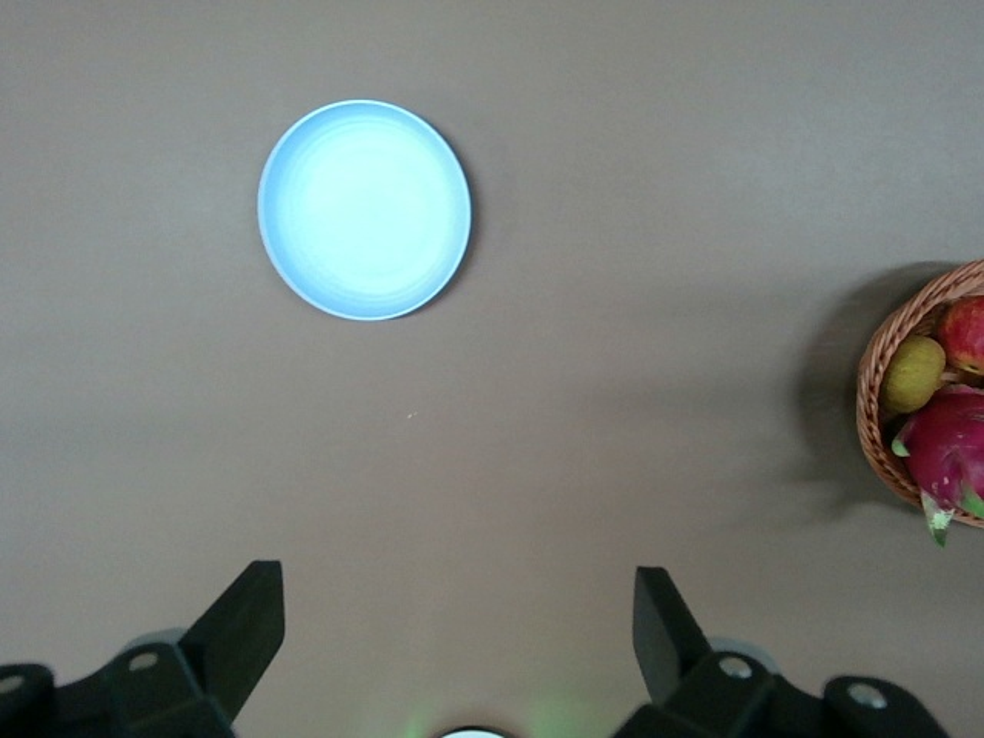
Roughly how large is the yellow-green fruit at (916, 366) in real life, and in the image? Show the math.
Physical size ≈ 6.9 cm
Edge pixels: (901, 412), (926, 337)
Size in the image = sqrt((926 - 901)^2 + (412 - 337)^2) = 79 px
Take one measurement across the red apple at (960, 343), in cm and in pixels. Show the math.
Physical size ≈ 6.0 cm
Edge pixels: (960, 300), (960, 368)
Size in the image = 368 - 300 = 68 px
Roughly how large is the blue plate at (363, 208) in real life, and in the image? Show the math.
Physical size ≈ 19.9 cm
Edge pixels: (364, 100), (364, 319)
Size in the image = 319 - 100 = 219 px
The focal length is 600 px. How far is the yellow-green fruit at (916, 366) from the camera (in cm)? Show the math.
Distance from the camera = focal length * physical size / size in the image = 600 * 6.9 / 79 = 52.4 cm
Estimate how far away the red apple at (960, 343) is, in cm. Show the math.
Distance from the camera = focal length * physical size / size in the image = 600 * 6.0 / 68 = 52.9 cm
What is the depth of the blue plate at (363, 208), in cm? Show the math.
Distance from the camera = focal length * physical size / size in the image = 600 * 19.9 / 219 = 54.5 cm
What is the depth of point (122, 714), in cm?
9.2
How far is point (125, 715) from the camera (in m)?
0.091
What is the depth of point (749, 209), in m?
0.560
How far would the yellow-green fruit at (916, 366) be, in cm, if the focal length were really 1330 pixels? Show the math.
Distance from the camera = focal length * physical size / size in the image = 1330 * 6.9 / 79 = 116.2 cm
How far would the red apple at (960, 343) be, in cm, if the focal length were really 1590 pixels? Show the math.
Distance from the camera = focal length * physical size / size in the image = 1590 * 6.0 / 68 = 140.3 cm
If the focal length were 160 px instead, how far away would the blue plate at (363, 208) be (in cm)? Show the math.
Distance from the camera = focal length * physical size / size in the image = 160 * 19.9 / 219 = 14.5 cm
